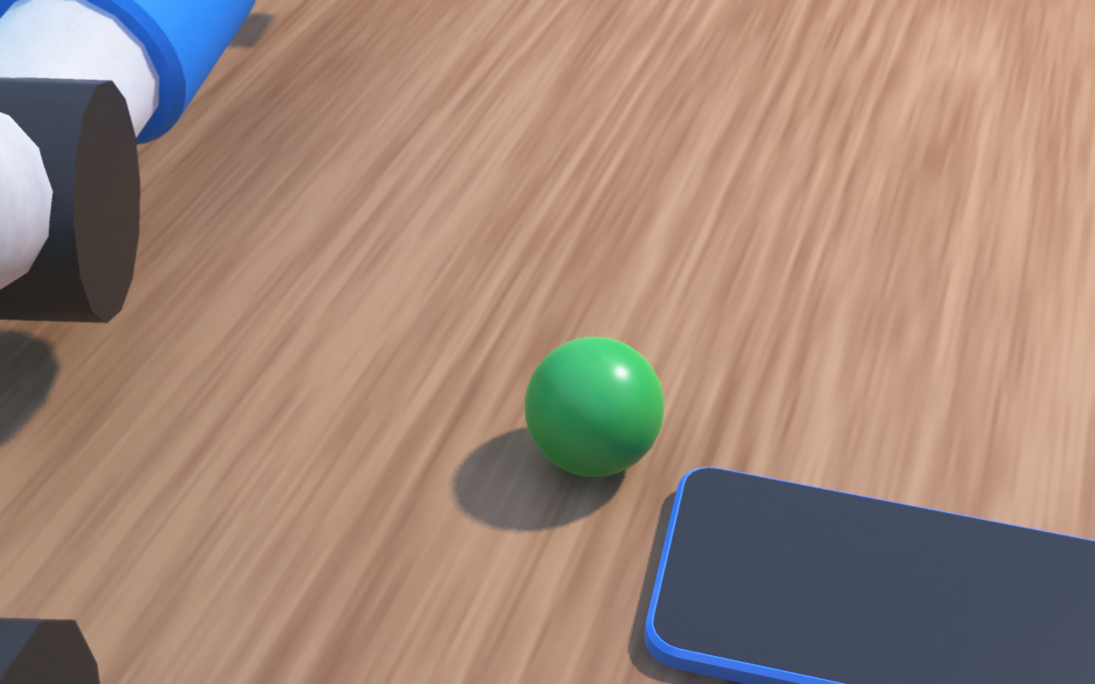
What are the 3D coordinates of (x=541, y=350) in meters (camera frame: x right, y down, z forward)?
(-0.002, 0.003, 0.499)

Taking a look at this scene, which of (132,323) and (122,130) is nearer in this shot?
(122,130)

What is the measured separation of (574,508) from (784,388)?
9.2 cm

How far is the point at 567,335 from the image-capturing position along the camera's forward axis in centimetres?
50.6

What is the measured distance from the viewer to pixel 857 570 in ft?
1.369

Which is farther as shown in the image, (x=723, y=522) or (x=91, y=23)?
(x=91, y=23)

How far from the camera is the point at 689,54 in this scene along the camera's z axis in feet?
2.169

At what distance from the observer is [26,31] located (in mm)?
455

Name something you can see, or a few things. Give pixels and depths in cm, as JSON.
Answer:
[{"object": "ball", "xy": [594, 406], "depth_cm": 42.5}]

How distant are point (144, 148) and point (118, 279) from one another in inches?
5.68

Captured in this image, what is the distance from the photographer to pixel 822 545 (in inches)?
16.70

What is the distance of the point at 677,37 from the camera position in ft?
2.208

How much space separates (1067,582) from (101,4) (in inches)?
13.60

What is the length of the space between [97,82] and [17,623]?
26.0 cm

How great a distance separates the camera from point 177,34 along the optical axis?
0.481 m

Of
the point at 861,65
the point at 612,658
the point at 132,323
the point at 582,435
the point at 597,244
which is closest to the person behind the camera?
the point at 612,658

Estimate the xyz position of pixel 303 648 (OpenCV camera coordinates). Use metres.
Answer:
(-0.067, 0.084, 0.399)

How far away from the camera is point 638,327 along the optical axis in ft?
1.675
